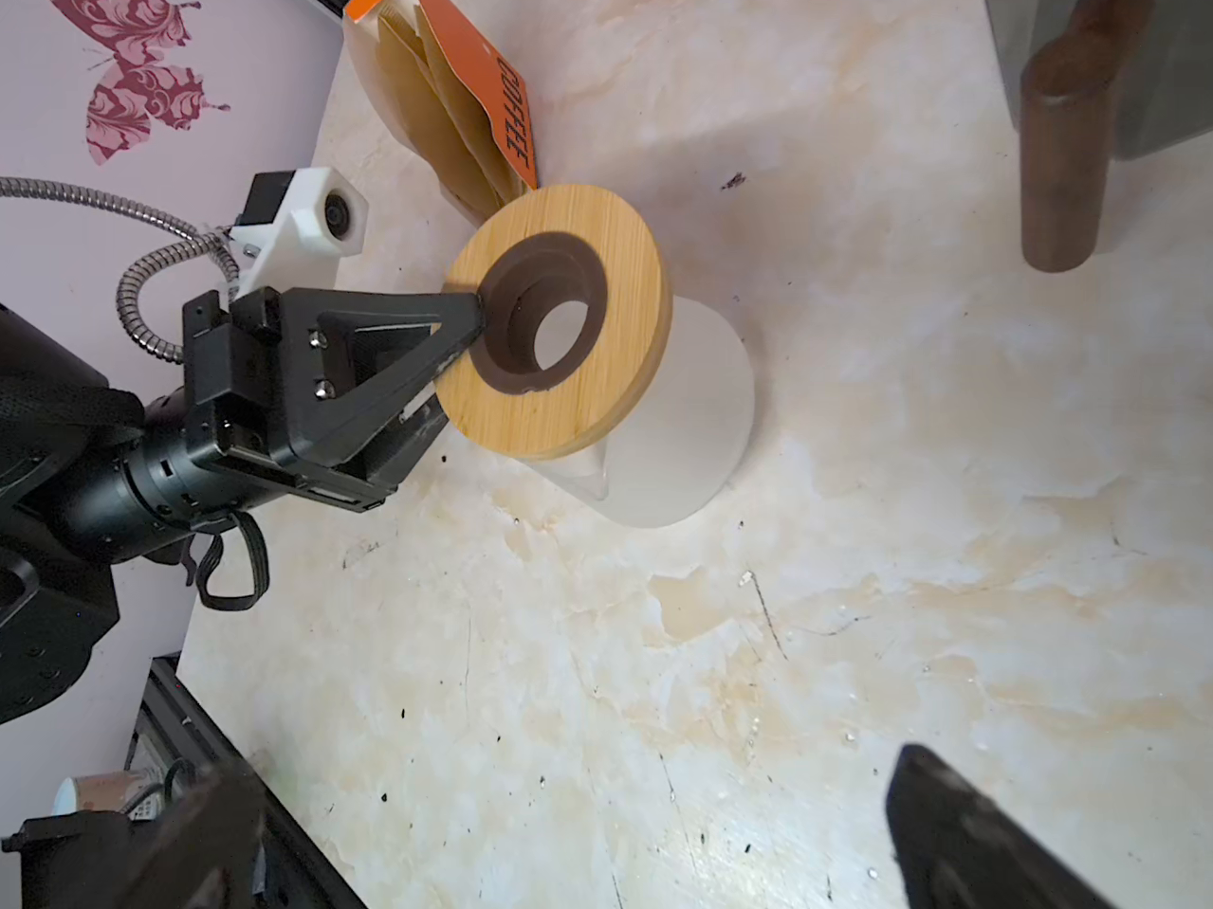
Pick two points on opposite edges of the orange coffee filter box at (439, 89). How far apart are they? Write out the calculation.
True size ≈ 8.6 cm
Endpoints: (391, 132), (490, 46)
Size in the image = √((490 - 391)² + (132 - 46)²) = 131 px
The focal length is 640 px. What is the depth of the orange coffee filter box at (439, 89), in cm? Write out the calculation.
Distance from the camera = focal length · true size / size in the image = 640 · 8.6 / 131 = 42.0 cm
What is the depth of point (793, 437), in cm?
26.9
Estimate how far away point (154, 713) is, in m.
0.65
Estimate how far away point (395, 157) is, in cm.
56.4
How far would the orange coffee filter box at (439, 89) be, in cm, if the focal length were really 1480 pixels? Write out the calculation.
Distance from the camera = focal length · true size / size in the image = 1480 · 8.6 / 131 = 97.2 cm
